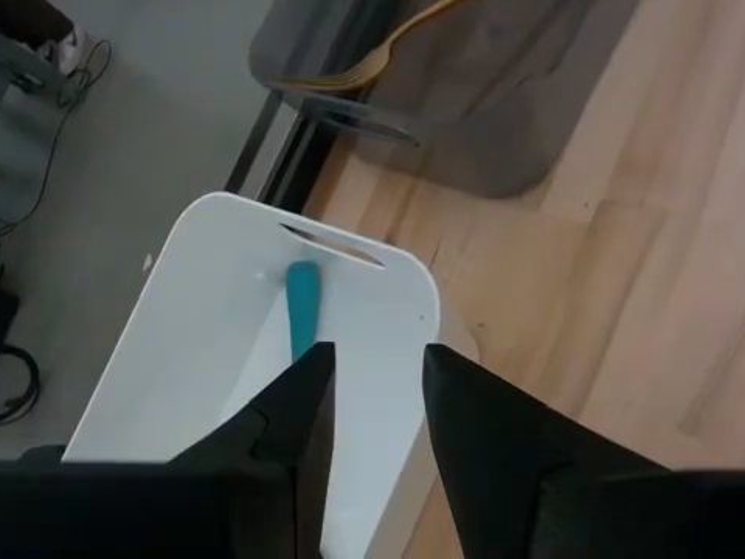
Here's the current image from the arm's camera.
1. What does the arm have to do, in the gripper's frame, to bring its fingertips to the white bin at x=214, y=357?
The hand-frame displacement from the fingertips to the white bin at x=214, y=357 is 7.8 cm left, 7.2 cm down and 14.0 cm forward.
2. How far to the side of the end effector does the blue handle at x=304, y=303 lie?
3.1 cm left to line up with the blue handle at x=304, y=303.
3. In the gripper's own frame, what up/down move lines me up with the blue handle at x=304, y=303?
For the arm to point straight at the blue handle at x=304, y=303, its up/down shift in the gripper's own frame is 4.7 cm down.
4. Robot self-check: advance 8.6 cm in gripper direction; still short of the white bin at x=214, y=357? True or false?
True
